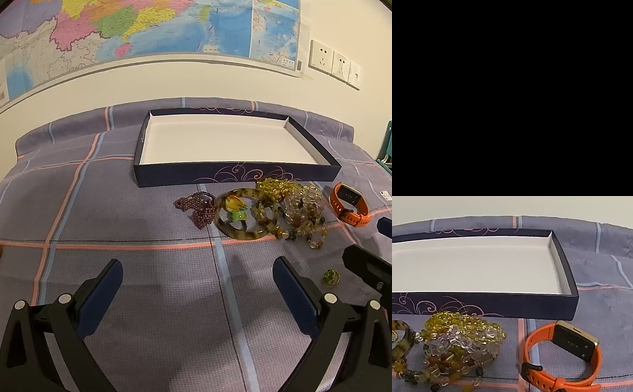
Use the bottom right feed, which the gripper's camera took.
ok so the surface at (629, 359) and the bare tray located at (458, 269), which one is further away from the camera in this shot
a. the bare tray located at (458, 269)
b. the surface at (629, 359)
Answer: a
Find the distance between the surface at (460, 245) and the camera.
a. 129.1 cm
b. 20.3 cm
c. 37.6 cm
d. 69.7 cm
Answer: c
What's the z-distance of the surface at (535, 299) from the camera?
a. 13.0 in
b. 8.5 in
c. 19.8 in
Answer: b
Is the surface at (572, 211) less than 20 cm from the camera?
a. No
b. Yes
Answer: a
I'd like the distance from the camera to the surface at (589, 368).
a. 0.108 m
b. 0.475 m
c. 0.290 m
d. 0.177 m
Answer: d
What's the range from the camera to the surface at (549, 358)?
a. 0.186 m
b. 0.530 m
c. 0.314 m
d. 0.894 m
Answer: a
